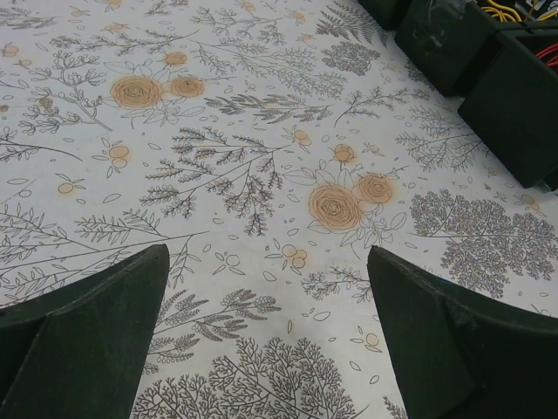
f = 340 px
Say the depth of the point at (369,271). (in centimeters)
14.9 cm

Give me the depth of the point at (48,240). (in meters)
0.196 m

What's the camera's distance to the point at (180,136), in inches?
10.1 in

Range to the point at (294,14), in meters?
0.388 m

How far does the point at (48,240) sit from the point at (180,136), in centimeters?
11.3 cm

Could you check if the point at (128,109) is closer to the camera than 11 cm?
no

